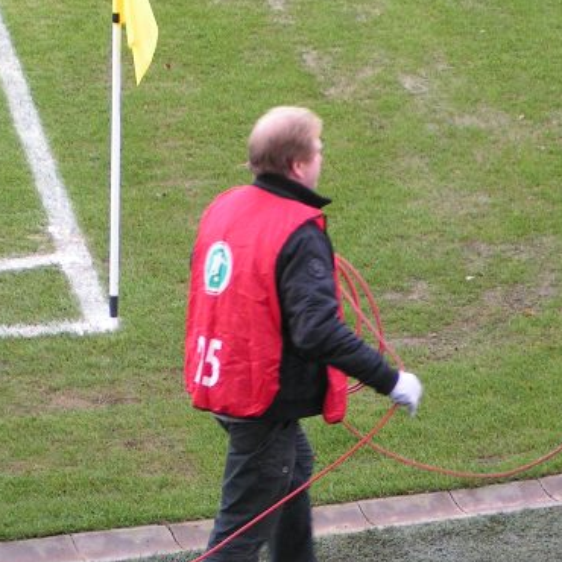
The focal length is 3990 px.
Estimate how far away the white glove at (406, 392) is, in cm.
1214.1
